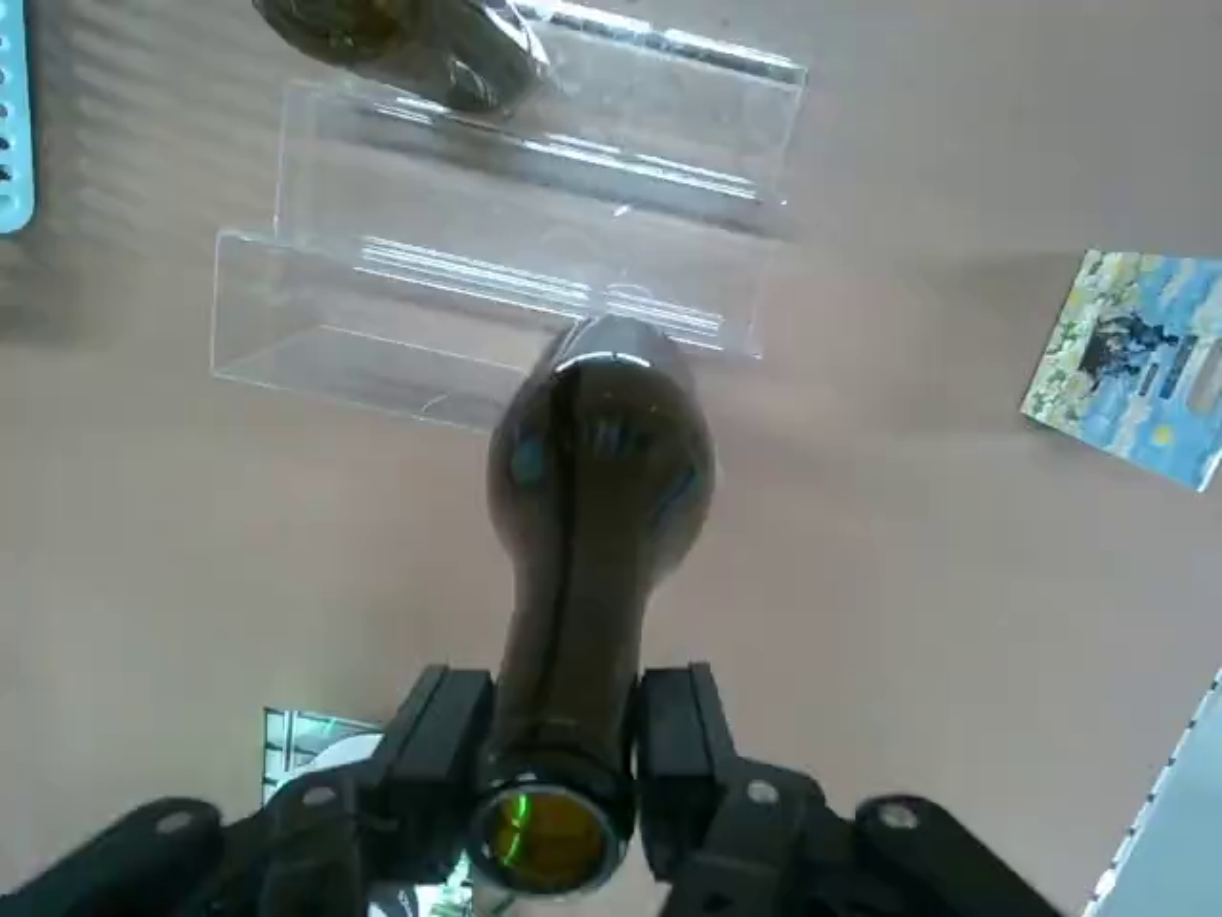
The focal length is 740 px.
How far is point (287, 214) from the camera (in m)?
0.51
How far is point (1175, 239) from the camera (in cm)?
49.9
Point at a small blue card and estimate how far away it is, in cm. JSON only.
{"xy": [1127, 381], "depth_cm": 44.9}
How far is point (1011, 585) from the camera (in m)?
0.58
